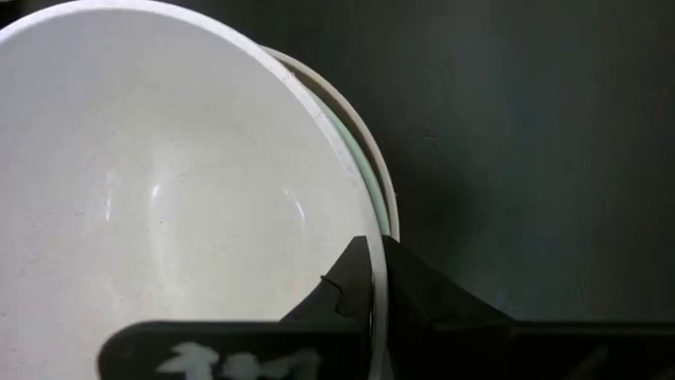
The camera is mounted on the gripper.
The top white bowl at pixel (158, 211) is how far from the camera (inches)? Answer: 6.0 in
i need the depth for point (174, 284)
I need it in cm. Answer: 15.3 cm
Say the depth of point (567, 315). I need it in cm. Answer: 22.7 cm
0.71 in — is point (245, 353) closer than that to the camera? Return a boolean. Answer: false
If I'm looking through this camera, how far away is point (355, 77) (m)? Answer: 0.254 m
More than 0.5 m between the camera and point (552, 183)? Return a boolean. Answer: false
